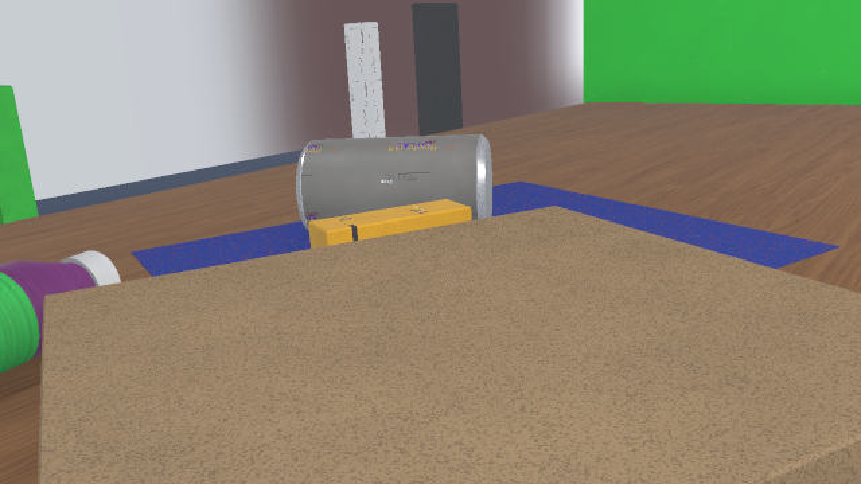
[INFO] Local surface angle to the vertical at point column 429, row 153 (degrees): 50°
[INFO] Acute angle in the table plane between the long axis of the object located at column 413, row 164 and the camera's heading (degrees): 80°
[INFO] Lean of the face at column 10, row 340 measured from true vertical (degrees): 8°
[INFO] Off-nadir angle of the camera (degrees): 75°
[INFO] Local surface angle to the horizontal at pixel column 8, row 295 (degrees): 50°
